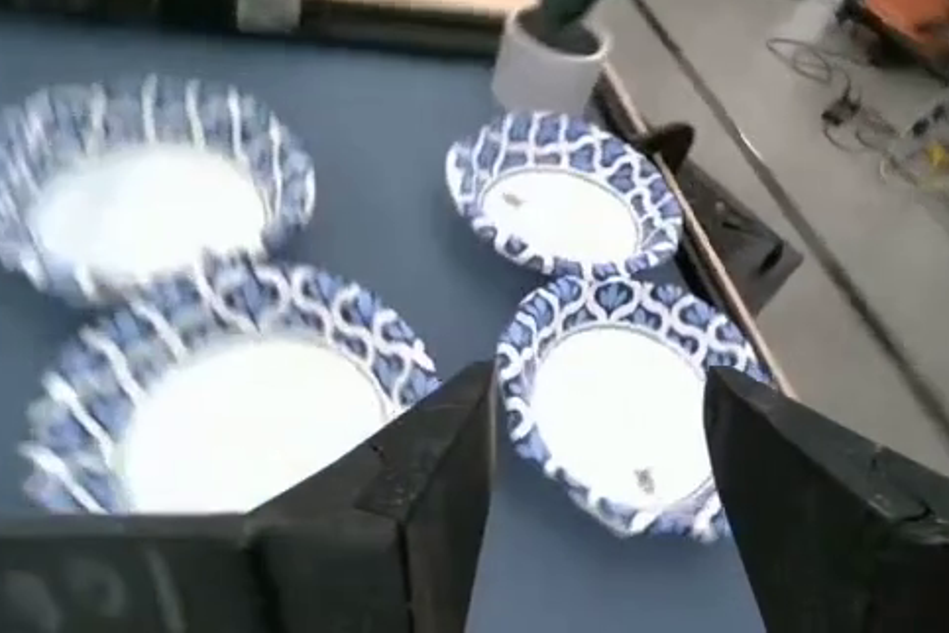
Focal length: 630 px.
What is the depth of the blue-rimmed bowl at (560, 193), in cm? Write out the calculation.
Actual span ≈ 19.1 cm
Edge pixels: (448, 183), (679, 206)
Span in the image = √((679 - 448)² + (206 - 183)²) = 232 px
Depth = focal length × actual span / span in the image = 630 × 19.1 / 232 = 51.9 cm
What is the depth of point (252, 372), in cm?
37.6
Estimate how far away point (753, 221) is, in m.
1.095
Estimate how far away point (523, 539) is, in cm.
35.9
